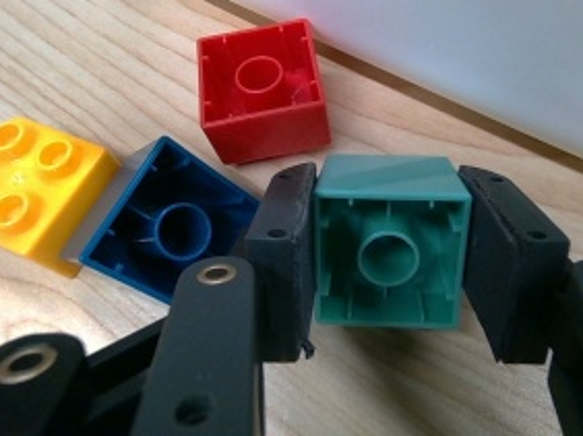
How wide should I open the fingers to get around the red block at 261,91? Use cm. 3.1 cm.
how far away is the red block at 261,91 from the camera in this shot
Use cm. 11.6 cm.
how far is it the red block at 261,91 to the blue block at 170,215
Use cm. 3.8 cm.
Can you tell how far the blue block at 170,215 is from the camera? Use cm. 10.3 cm.
